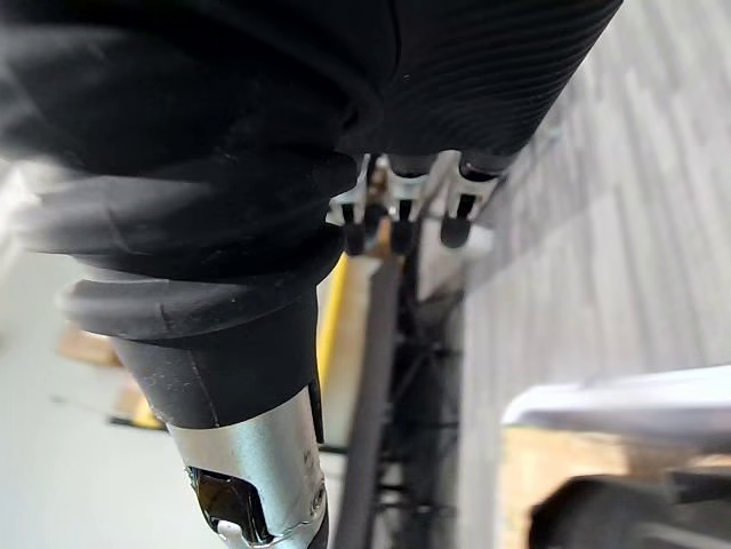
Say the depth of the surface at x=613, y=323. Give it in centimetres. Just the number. 86.9
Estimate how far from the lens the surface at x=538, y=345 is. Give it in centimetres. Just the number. 111.0
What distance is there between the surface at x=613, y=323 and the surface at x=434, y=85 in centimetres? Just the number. 102.2
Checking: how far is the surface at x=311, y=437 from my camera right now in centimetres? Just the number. 9.6
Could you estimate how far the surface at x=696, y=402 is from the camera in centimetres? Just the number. 20.2
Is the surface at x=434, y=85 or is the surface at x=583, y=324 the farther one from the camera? surface at x=583, y=324
